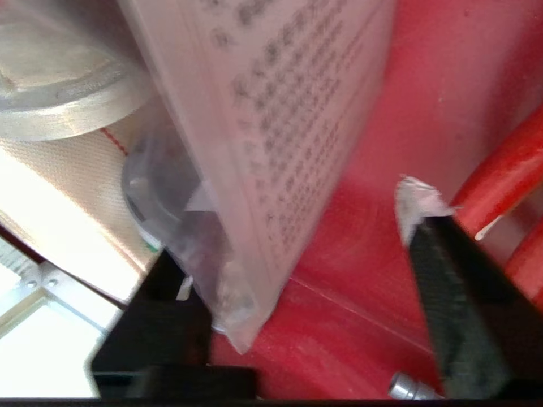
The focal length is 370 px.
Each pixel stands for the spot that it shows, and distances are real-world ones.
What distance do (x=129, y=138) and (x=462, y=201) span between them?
0.676ft

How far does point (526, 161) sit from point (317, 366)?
36.4 cm

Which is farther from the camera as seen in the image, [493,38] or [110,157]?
[110,157]

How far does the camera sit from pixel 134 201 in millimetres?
241

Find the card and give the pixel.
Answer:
[272,125]

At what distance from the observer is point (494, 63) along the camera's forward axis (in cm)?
15.5

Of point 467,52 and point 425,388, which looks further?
point 425,388

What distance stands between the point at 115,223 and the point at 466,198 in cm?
21.8

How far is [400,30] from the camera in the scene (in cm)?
16.5

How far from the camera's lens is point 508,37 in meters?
0.15

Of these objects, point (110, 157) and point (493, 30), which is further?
point (110, 157)

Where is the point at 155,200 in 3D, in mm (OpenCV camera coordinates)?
(-75, -2, 240)

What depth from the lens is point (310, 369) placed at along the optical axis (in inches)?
16.41

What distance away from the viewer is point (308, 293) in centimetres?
45.3

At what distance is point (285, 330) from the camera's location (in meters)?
0.44

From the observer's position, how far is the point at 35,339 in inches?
15.30

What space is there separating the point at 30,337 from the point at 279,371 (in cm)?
26.9

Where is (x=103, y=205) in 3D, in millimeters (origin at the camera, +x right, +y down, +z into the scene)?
(-111, 1, 246)
